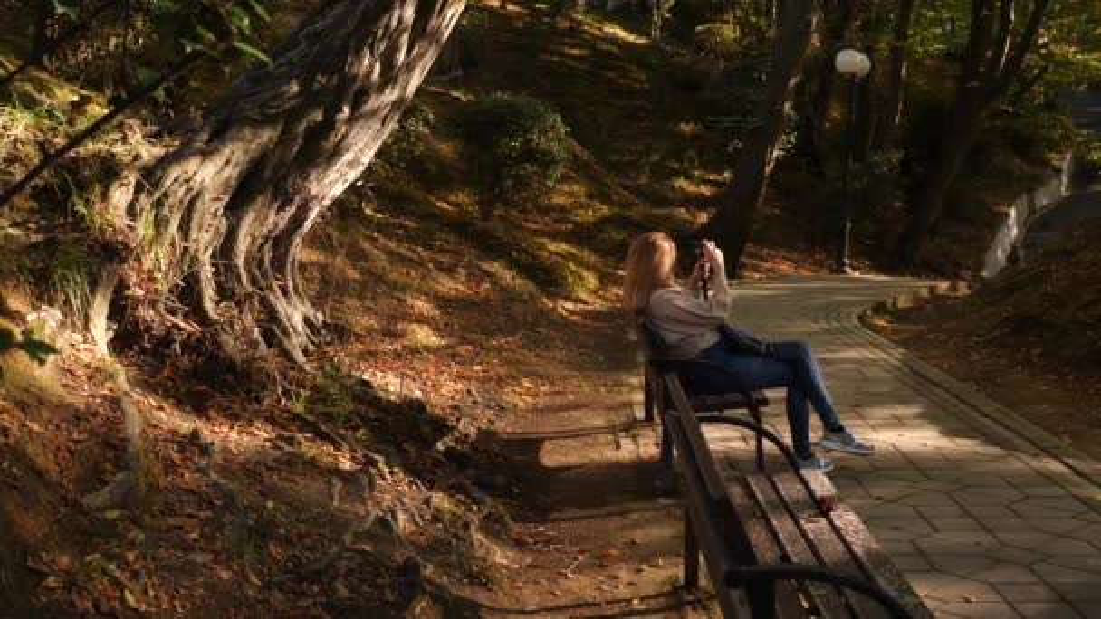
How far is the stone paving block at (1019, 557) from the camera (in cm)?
528.5
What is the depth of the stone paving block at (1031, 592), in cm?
482.8
